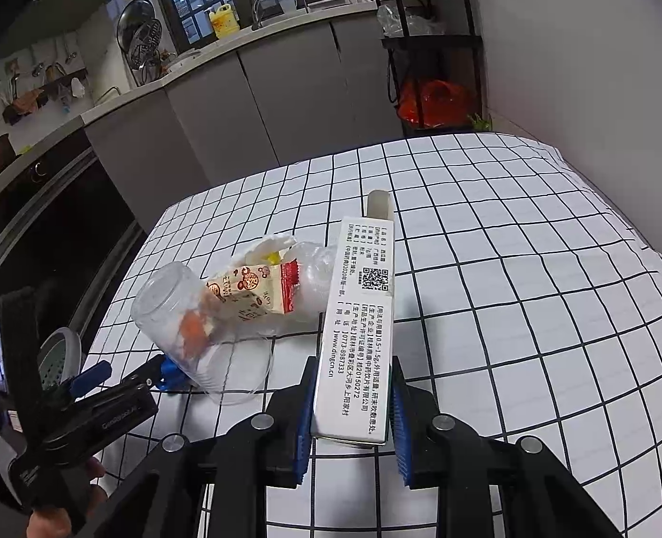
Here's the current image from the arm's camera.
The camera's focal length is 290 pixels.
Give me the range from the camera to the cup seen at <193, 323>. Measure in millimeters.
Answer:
158mm.
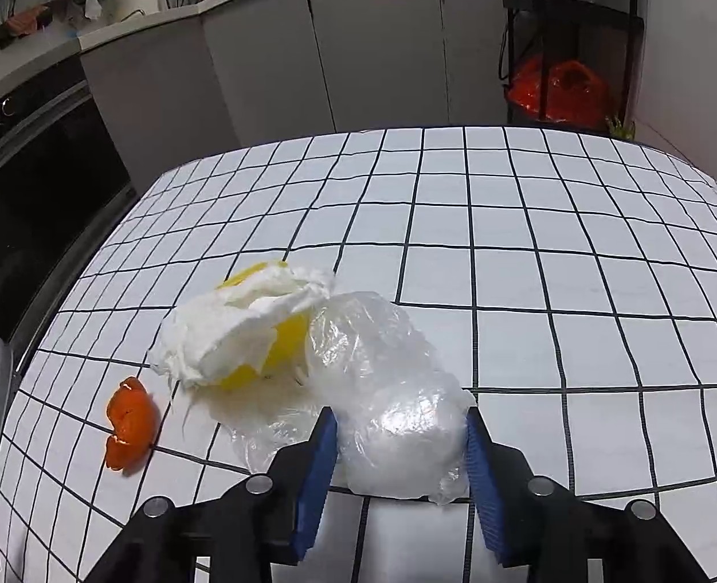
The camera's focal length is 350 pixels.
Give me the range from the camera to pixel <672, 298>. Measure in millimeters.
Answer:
144mm.
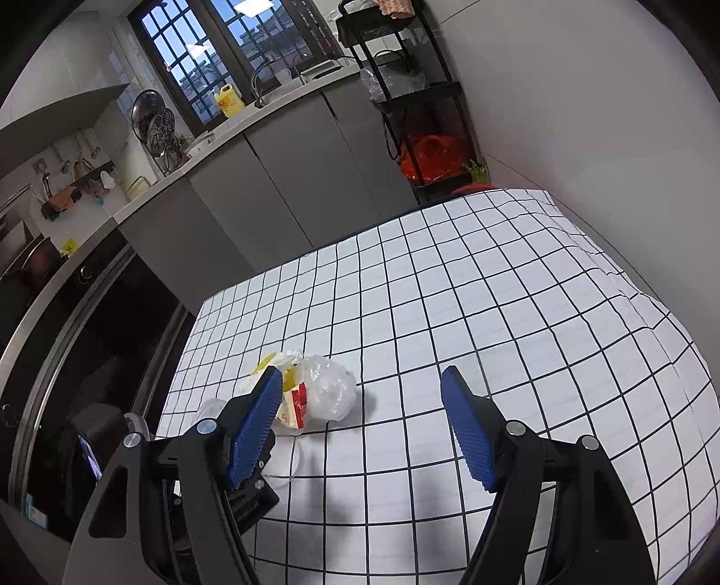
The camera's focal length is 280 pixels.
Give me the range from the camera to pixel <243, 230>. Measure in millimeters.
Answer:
1206mm.
